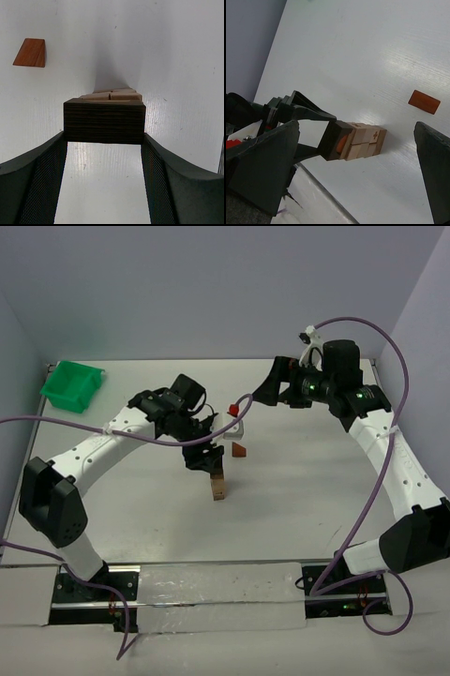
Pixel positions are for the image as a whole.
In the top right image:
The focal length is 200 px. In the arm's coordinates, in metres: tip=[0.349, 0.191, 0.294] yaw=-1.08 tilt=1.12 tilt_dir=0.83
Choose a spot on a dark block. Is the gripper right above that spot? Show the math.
Dark block: at (333, 140)
Where the gripper would land: (447, 127)
Offset right in the picture ≈ -0.136 m
Offset up in the picture ≈ -0.023 m
Picture right, in the arm's axes = (cos(yaw), sin(yaw)) = (cos(-1.08), sin(-1.08)) = (0.471, -0.882)
Picture up, in the arm's axes = (-sin(yaw), cos(yaw)) = (0.882, 0.471)
Move = offset right × picture right + offset up × picture up = -0.136 × (0.471, -0.882) + (-0.023) × (0.882, 0.471) = (-0.084, 0.109) m
Goal = tip + move = (0.349, 0.191) + (-0.084, 0.109) = (0.265, 0.300) m
Length of the move = √((-0.084)² + 0.109²) = 0.138 m
Lined up (within 0.02 m)? 0.138 ≥ 0.02, so no
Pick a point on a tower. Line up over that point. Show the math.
Tower: at (364, 140)
Where the gripper would land: (447, 127)
Offset right in the picture ≈ -0.132 m
Offset up in the picture ≈ -0.026 m
Picture right, in the arm's axes = (cos(yaw), sin(yaw)) = (cos(-1.08), sin(-1.08)) = (0.471, -0.882)
Picture up, in the arm's axes = (-sin(yaw), cos(yaw)) = (0.882, 0.471)
Move = offset right × picture right + offset up × picture up = -0.132 × (0.471, -0.882) + (-0.026) × (0.882, 0.471) = (-0.085, 0.104) m
Goal = tip + move = (0.349, 0.191) + (-0.085, 0.104) = (0.264, 0.295) m
Length of the move = √((-0.085)² + 0.104²) = 0.134 m
Lined up before moving (within 0.02 m)? 0.134 ≥ 0.02, so no
